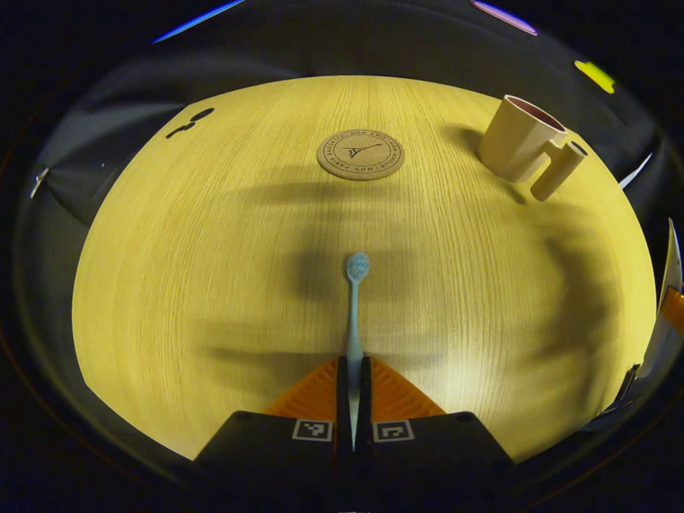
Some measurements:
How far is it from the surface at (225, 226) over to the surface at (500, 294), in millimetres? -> Approx. 236 millimeters
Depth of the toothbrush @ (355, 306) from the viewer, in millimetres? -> Approx. 145 millimeters
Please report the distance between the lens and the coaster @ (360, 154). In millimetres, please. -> Approx. 208 millimeters
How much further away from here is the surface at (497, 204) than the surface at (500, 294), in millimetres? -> Approx. 34 millimeters
